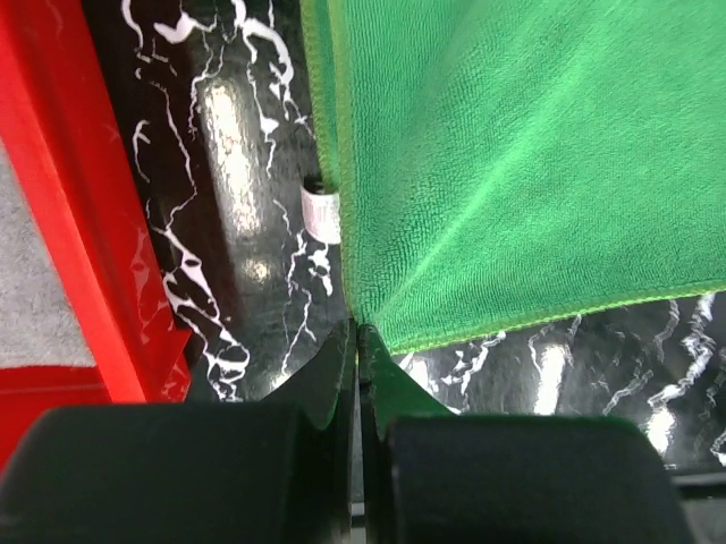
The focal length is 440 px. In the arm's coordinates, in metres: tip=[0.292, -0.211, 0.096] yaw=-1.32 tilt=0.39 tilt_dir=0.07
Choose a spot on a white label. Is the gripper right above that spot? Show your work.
White label: at (321, 209)
Spot straight below the gripper: (356, 306)
Offset right in the picture ~ -0.013 m
Offset up in the picture ~ 0.018 m
Picture right, in the arm's axes = (cos(yaw), sin(yaw)) = (cos(-1.32), sin(-1.32)) = (0.248, -0.969)
Picture up, in the arm's axes = (-sin(yaw), cos(yaw)) = (0.969, 0.248)
Move = offset right * picture right + offset up * picture up = -0.013 * (0.248, -0.969) + 0.018 * (0.969, 0.248) = (0.014, 0.017) m
Goal = tip + move = (0.292, -0.211) + (0.014, 0.017) = (0.306, -0.194) m
Distance to move = sqrt(0.014**2 + 0.017**2) = 0.022 m
Lined up (within 0.02 m)? 0.022 >= 0.02, so no
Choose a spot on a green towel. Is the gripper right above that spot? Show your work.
Green towel: at (523, 152)
Spot straight below the gripper: (356, 306)
Offset right in the picture ~ 0.073 m
Offset up in the picture ~ 0.047 m
Picture right, in the arm's axes = (cos(yaw), sin(yaw)) = (cos(-1.32), sin(-1.32)) = (0.248, -0.969)
Picture up, in the arm's axes = (-sin(yaw), cos(yaw)) = (0.969, 0.248)
Move = offset right * picture right + offset up * picture up = 0.073 * (0.248, -0.969) + 0.047 * (0.969, 0.248) = (0.064, -0.059) m
Goal = tip + move = (0.292, -0.211) + (0.064, -0.059) = (0.356, -0.270) m
Distance to move = sqrt(0.064**2 + (-0.059)**2) = 0.087 m
Lined up (within 0.02 m)? 0.087 >= 0.02, so no
